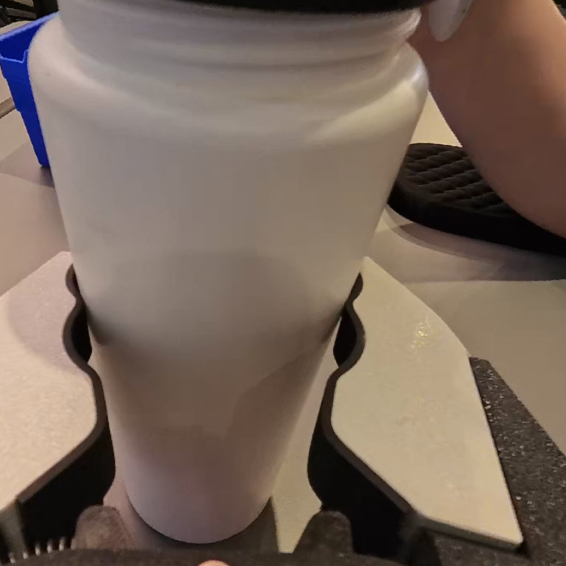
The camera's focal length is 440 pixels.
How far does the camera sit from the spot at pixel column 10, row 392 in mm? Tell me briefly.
72 mm from the camera.
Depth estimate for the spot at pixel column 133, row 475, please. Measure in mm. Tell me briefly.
Its depth is about 142 mm.
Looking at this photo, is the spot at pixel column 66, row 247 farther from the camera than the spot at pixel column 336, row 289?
yes
